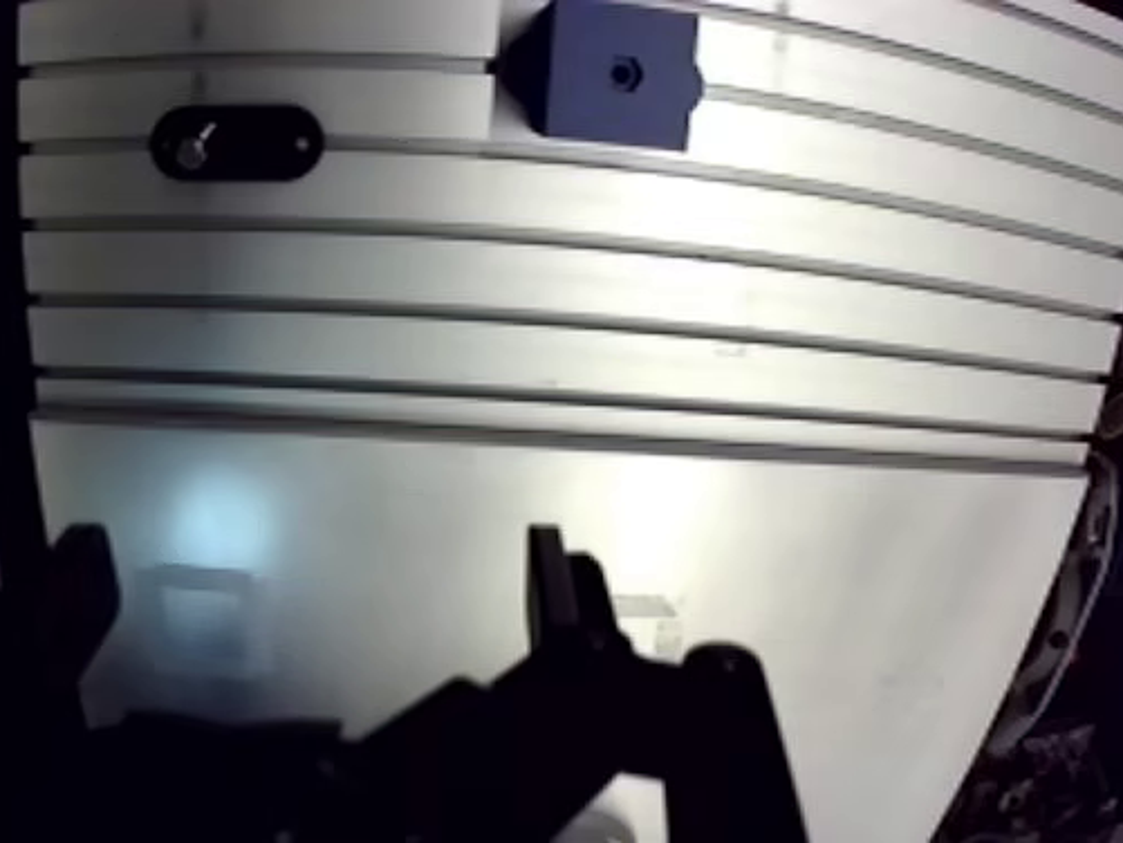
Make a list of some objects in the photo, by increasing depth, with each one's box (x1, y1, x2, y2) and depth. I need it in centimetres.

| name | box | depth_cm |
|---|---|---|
| dark blue box | [498, 0, 704, 150] | 39.7 |
| black oval plate | [148, 105, 325, 182] | 46.0 |

